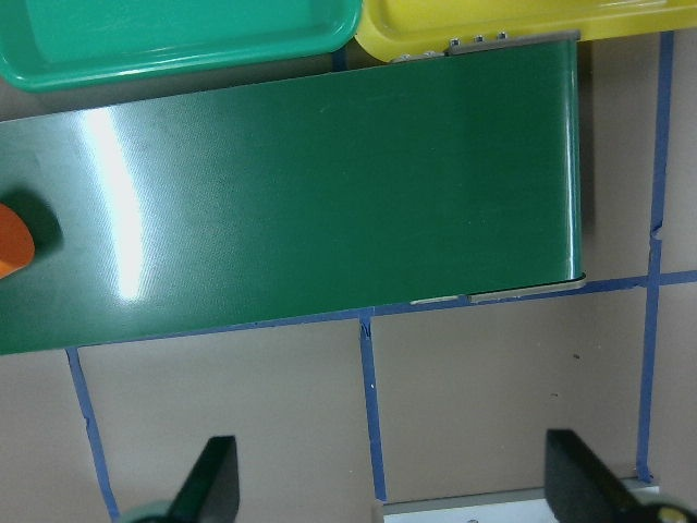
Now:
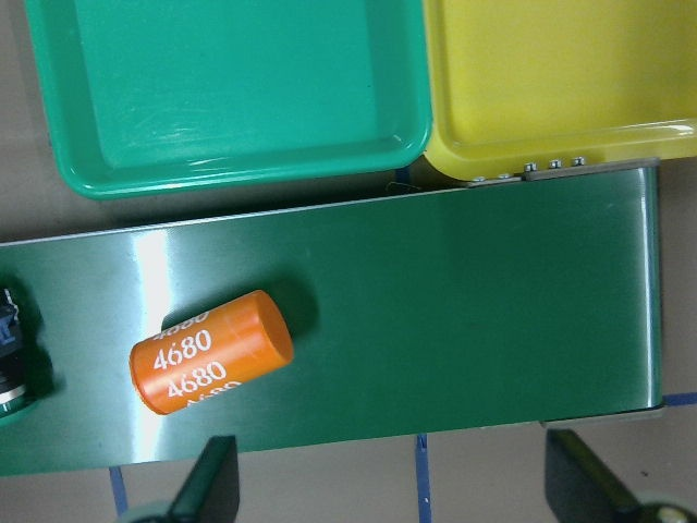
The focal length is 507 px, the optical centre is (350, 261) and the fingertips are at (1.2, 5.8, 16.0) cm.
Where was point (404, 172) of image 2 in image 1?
[341, 60]
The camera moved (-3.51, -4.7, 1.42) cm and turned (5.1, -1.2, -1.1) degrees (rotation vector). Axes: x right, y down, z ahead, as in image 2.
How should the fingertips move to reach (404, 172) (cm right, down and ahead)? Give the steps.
In image 1: (341, 60)
Lens distortion: small
Without the rotation = (341, 60) rotated by (-5.1, 1.2, 1.1) degrees = (355, 111)
Disparity in y = 111 - 172 = -61 px
Pixels from centre = 111 - 261 = -150 px
Depth = (focal length × move down - pixels from centre × move ahead) / disparity = (507 × (-4.7) - (-150) × 1.42) / (-61) = (-2382.9 - (-213)) / (-61) = -2169.9 / (-61) = 35.6 cm
Right of the camera = (x - centre x) × depth / focal length = (404 - 350) × 35.6 / 507 = 3.8 cm
Down from the camera = (y - centre y) × depth / focal length = (172 - 261) × 35.6 / 507 = -6.2 cm
Offset = (right, down, depth) - fingertips = (3.8, -6.2, 35.6) - (1.2, 5.8, 16.0) = (2.6, -12.0, 19.6) cm
Between the fingers? no
